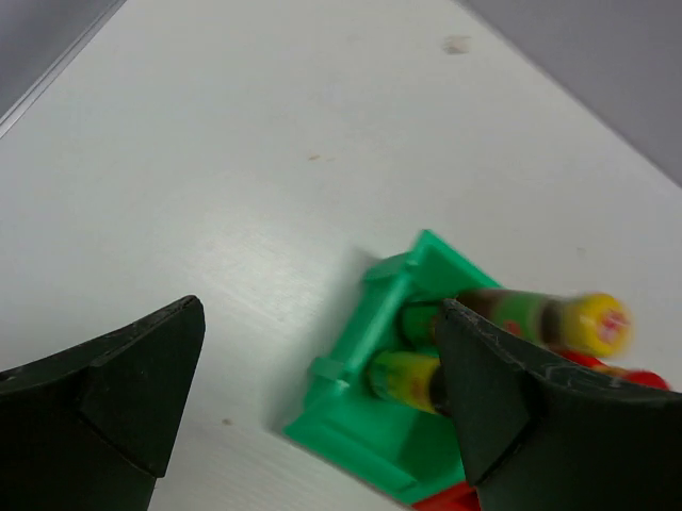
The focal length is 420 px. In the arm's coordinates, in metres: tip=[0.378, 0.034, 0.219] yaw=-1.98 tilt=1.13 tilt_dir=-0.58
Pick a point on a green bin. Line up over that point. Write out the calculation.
Green bin: at (362, 426)
Going straight down, the gripper lands at: (237, 331)
Gap right in the image ≈ 0.111 m
Gap up in the image ≈ -0.079 m
Image right, in the arm's axes = (cos(yaw), sin(yaw)) = (cos(-1.98), sin(-1.98)) = (-0.398, -0.917)
Image up, in the arm's axes = (-sin(yaw), cos(yaw)) = (0.917, -0.398)
Move = gap right × image right + gap up × image up = 0.111 × (-0.398, -0.917) + (-0.079) × (0.917, -0.398) = (-0.117, -0.070) m
Goal = tip + move = (0.378, 0.034) + (-0.117, -0.070) = (0.261, -0.036) m
Length of the move = √((-0.117)² + (-0.070)²) = 0.136 m
Lined up before moving (within 0.02 m)? 0.136 ≥ 0.02, so no
